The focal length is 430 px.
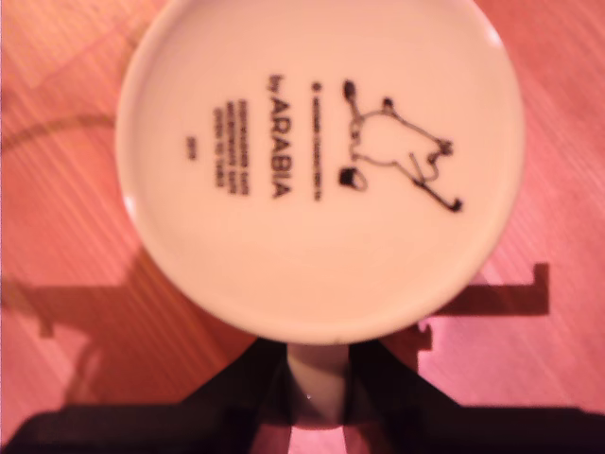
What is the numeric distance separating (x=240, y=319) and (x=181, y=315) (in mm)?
93

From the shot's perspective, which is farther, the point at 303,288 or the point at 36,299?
the point at 36,299

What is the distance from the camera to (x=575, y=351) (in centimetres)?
15.8

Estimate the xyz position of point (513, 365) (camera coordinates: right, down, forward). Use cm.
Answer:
(7.5, 5.1, 15.8)

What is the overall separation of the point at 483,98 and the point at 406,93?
1.3 centimetres

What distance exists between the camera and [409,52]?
75mm

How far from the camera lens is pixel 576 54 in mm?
156

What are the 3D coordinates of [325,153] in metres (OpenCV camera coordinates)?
(0.003, -0.013, 0.076)

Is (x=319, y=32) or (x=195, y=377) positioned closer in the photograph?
(x=319, y=32)

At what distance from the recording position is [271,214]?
0.250 ft

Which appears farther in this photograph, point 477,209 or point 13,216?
point 13,216

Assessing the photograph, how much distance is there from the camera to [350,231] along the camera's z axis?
2.99 inches

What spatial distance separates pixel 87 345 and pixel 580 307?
7.11 inches

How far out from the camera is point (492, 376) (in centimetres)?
15.8

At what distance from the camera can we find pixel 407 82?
75 mm

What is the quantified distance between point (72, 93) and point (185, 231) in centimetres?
11.5

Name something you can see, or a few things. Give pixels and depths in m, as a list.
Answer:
- upturned coffee cup (320, 161): 0.076 m

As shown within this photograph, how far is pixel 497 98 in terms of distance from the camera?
0.246 feet
